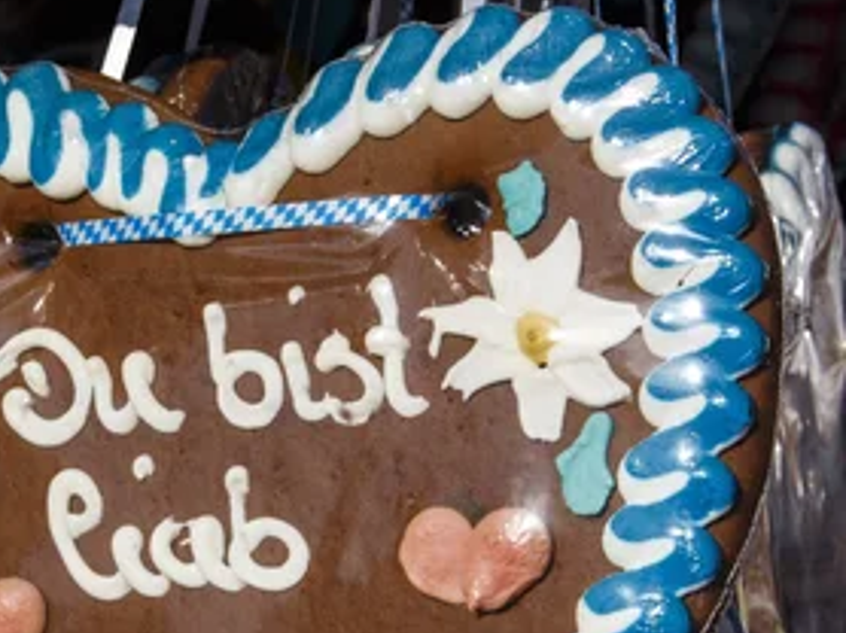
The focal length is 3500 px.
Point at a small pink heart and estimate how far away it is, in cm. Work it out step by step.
Position in the image: (476, 555)
Edge pixels: (400, 555), (552, 555)
Span in the image = 552 - 400 = 152 px
Real span ≈ 2.8 cm
Distance = focal length · real span / span in the image = 3500 · 2.8 / 152 = 64.5 cm
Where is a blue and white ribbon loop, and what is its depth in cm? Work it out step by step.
Position in the image: (257, 220)
Edge pixels: (59, 235), (448, 202)
Span in the image = √((448 - 59)² + (235 - 202)²) = 390 px
Real span ≈ 7.3 cm
Distance = focal length · real span / span in the image = 3500 · 7.3 / 390 = 65.5 cm
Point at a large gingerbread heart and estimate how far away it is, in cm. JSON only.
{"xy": [269, 494], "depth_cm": 65.9}
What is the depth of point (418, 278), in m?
0.644
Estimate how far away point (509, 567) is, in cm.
63.2
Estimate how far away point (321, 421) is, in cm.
65.3
